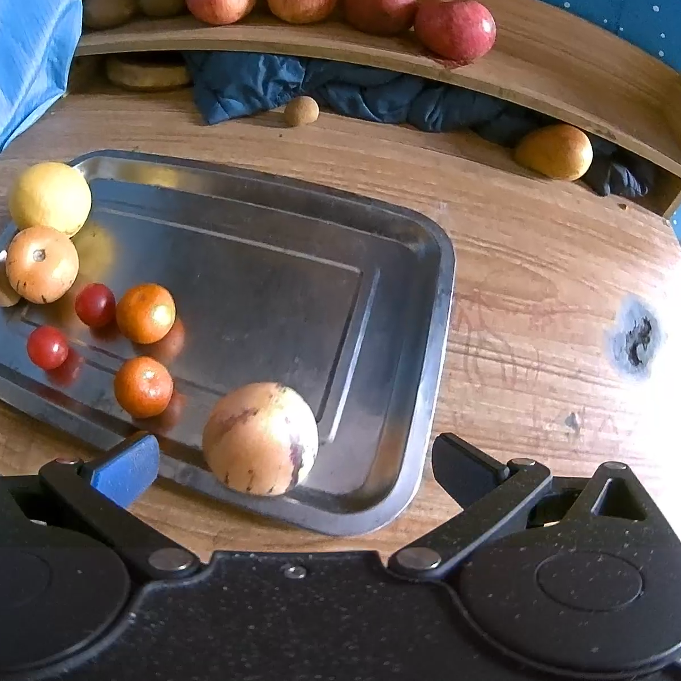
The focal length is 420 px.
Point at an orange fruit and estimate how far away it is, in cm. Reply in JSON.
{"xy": [147, 314], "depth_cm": 21.4}
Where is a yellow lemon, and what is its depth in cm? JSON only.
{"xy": [50, 194], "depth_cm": 22.5}
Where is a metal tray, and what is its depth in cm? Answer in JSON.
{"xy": [320, 291], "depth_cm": 25.0}
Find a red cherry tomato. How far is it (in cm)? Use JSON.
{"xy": [46, 345], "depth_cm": 20.6}
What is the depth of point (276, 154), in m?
0.315
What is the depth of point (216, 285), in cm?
25.1
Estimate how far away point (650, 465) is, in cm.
19.3
